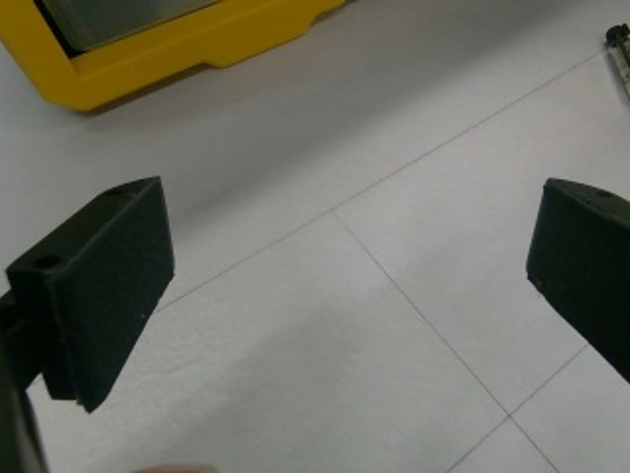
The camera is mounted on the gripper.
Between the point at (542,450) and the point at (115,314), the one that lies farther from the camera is the point at (542,450).
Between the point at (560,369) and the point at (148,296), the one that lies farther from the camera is the point at (560,369).
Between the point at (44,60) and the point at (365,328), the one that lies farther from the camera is the point at (44,60).
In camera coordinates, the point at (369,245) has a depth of 0.159 m.
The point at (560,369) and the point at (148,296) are 0.125 m apart.
